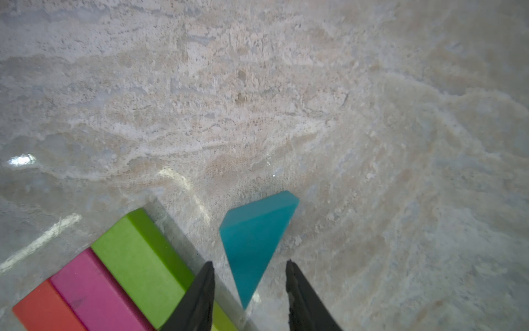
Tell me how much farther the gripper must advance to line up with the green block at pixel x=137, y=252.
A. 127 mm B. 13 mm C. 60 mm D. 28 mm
B
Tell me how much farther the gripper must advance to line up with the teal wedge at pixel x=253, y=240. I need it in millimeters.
9 mm
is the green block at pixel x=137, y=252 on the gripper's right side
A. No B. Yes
A
